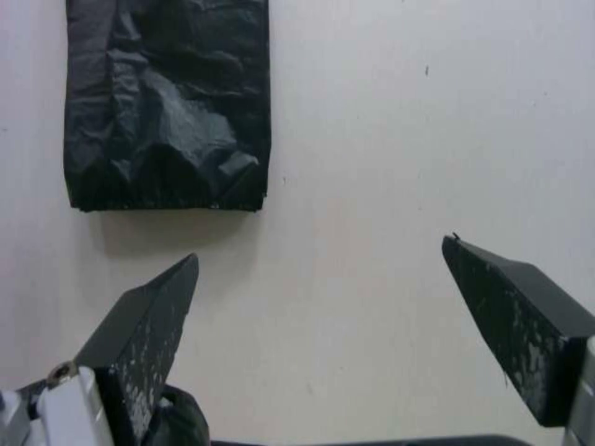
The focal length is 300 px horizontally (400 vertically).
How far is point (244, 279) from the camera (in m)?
0.56
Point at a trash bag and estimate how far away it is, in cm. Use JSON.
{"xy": [168, 112], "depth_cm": 45.3}
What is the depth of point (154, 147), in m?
0.45
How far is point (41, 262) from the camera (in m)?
0.57
